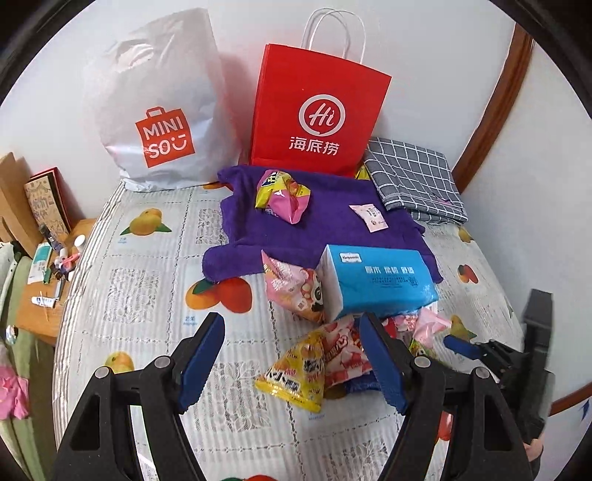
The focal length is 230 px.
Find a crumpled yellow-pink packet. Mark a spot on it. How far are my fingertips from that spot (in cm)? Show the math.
Where the fingertips would meet: pixel (291, 316), depth ≈ 13.1 cm
Crumpled yellow-pink packet: pixel (281, 196), depth ≈ 33.4 cm
Ahead = object depth - fingertip depth = 33.4 - 13.1 = 20.3 cm
Right of the fingertips ≈ -1.5 cm
Down from the fingertips ≈ -12.5 cm
Straight-line distance = sqrt(ahead^2 + right^2 + down^2) = sqrt(20.3^2 + (-1.5)^2 + (-12.5)^2) = 23.9 cm
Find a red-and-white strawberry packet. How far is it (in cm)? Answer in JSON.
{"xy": [344, 355], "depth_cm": 21.0}
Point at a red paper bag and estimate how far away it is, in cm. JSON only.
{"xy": [318, 111], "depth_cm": 33.8}
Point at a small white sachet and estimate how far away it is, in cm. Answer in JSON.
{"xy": [368, 217], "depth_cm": 40.3}
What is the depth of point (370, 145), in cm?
49.3
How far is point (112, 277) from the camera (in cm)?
24.1
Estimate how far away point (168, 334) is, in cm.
22.1
